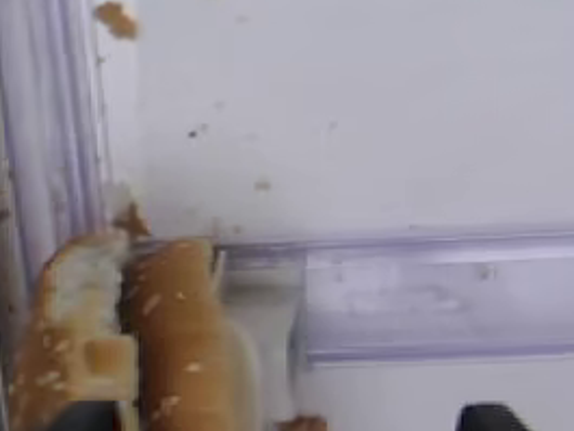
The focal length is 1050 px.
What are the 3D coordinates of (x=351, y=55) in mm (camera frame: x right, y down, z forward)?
(16, -39, 253)

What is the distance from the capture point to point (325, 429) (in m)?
0.286

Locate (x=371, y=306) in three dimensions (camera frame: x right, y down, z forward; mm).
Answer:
(22, 24, 274)

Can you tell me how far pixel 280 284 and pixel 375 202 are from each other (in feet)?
0.104

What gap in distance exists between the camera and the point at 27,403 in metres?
0.203

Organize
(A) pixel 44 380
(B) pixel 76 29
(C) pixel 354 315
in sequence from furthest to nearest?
(C) pixel 354 315 → (B) pixel 76 29 → (A) pixel 44 380

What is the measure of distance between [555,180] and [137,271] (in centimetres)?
10.6

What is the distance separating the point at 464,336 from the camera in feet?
0.903

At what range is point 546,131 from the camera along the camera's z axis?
257 mm

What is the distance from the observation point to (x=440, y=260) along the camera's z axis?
26.9 cm

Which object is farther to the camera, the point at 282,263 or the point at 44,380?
the point at 282,263

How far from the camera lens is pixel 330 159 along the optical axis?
10.30 inches

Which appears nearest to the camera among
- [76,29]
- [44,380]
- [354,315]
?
[44,380]

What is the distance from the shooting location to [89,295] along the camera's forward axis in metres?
0.204

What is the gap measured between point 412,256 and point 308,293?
1.12 inches

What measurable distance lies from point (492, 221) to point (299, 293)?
2.03 inches

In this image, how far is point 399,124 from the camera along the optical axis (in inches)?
10.15

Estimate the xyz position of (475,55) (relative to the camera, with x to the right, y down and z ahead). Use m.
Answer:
(0.045, -0.038, 0.251)

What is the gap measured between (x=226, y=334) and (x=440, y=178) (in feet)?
0.256

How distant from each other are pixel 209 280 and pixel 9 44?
8.2cm

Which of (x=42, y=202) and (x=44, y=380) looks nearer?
(x=44, y=380)

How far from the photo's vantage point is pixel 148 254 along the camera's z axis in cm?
23.2
